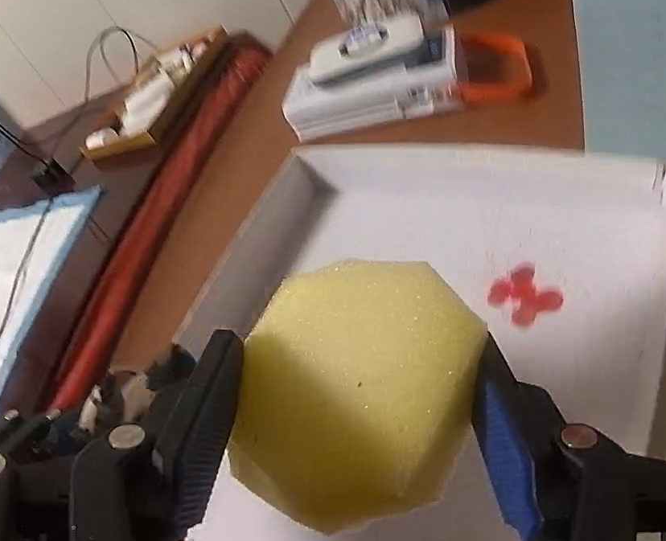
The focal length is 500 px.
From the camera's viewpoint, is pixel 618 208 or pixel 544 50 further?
pixel 544 50

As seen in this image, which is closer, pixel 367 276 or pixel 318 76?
pixel 367 276

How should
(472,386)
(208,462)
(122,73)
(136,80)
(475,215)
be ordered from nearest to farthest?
(208,462) → (472,386) → (475,215) → (136,80) → (122,73)

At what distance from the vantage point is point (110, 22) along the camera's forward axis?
2.896 ft

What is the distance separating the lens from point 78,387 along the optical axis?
0.51 meters

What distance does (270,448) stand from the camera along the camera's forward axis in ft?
0.35

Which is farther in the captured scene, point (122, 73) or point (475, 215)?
point (122, 73)

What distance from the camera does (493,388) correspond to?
0.10 meters

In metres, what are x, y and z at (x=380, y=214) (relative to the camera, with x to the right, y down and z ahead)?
(0.032, -0.037, 0.329)

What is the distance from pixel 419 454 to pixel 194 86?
0.79 meters

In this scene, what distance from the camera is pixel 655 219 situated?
22.9 centimetres

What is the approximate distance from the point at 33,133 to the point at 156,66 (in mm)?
587

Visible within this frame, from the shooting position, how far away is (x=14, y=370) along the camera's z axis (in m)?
0.55

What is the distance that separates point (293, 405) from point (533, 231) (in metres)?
0.21

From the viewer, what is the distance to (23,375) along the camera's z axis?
0.54m

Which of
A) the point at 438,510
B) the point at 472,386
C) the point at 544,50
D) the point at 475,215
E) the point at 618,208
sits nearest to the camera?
the point at 472,386

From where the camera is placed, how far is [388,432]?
0.334ft

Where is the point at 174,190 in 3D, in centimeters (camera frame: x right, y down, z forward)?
(-22.3, -10.7, 66.3)

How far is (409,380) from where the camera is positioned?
0.11 m

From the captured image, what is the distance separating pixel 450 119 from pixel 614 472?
322mm

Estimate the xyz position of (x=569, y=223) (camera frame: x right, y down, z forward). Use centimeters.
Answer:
(13.4, -2.4, 25.9)

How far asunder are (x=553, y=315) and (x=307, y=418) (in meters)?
0.18

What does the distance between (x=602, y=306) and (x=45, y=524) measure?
0.24 meters
